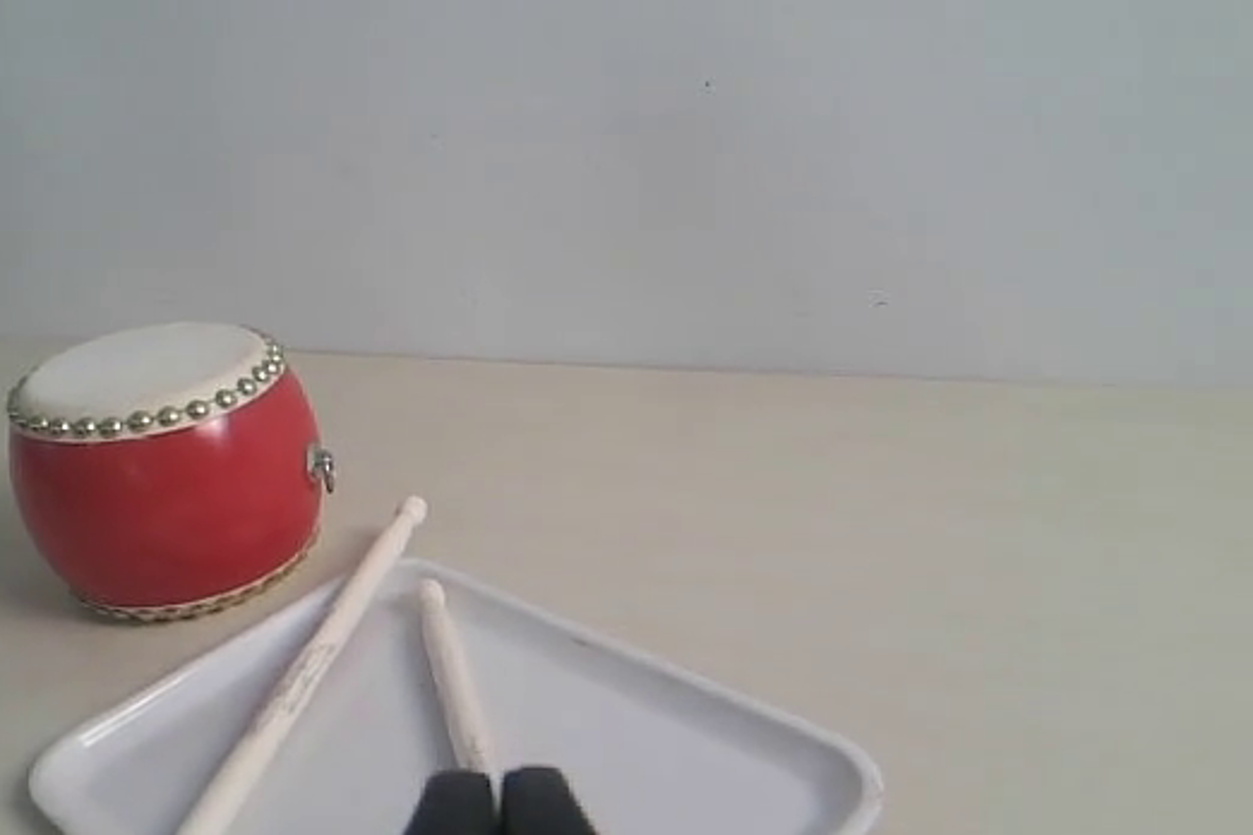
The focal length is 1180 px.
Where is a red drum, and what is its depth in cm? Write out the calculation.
Position in the image: (174, 469)
Edges: (28, 525), (311, 412)
Size in pixels = sqrt((311 - 28)^2 + (525 - 412)^2) = 305 px
Actual size ≈ 13.3 cm
Distance = focal length * actual size / size in pixels = 1180 * 13.3 / 305 = 51.5 cm
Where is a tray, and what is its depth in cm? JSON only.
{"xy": [728, 805], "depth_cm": 39.2}
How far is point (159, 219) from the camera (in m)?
0.84
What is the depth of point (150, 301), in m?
0.89
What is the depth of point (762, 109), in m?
0.63
